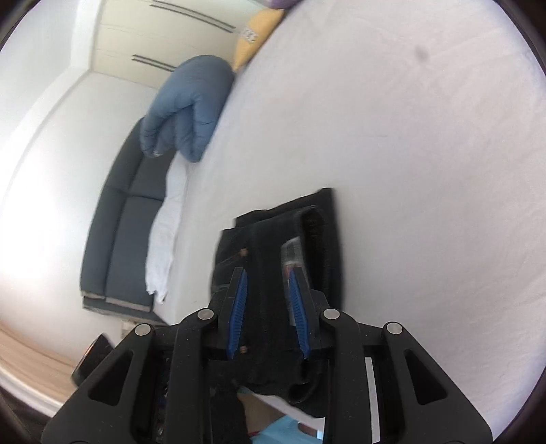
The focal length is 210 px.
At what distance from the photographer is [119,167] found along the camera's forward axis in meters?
1.250

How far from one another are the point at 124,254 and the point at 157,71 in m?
1.783

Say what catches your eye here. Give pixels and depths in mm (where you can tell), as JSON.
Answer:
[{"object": "dark sofa", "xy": [123, 218], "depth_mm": 1221}, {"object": "pants", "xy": [273, 246]}]

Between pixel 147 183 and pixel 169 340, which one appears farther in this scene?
pixel 147 183

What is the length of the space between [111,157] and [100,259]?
0.905m

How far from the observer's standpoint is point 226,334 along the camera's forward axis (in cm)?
6.9

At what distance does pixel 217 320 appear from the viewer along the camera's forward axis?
7.5 centimetres

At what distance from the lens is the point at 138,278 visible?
3.903ft

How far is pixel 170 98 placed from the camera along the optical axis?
0.713 meters

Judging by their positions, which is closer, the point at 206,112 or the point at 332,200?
the point at 332,200

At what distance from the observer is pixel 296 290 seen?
9.8cm

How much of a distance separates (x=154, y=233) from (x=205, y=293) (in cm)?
83.3

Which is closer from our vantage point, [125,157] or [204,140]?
[204,140]

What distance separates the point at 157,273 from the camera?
38.92 inches

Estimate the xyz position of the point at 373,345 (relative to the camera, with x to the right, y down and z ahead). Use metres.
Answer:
(0.039, 0.048, 0.065)

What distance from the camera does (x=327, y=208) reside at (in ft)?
0.627

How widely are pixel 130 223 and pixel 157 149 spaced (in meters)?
0.641

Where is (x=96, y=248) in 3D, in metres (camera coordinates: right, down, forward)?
(-1.242, 0.169, 1.063)
